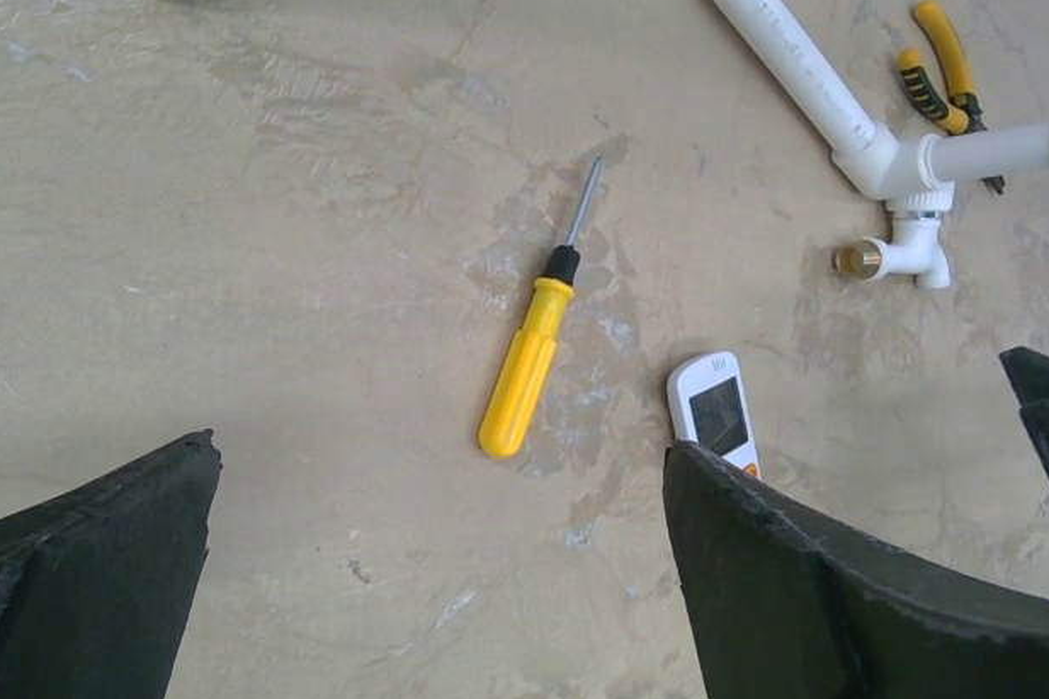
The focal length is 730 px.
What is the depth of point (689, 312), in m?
0.390
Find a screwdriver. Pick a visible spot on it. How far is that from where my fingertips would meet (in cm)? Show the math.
Where the fingertips would meet: pixel (441, 453), depth: about 14.8 cm
Screwdriver: pixel (531, 351), depth: about 31.8 cm
Ahead = object depth - fingertip depth = 31.8 - 14.8 = 17.0 cm
Right of the fingertips: about 3.0 cm
Down from the fingertips: about -1.6 cm
Distance = sqrt(ahead^2 + right^2 + down^2) = sqrt(17.0^2 + 3.0^2 + (-1.6)^2) = 17.3 cm
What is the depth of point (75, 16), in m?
0.243
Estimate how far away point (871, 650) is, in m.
0.073
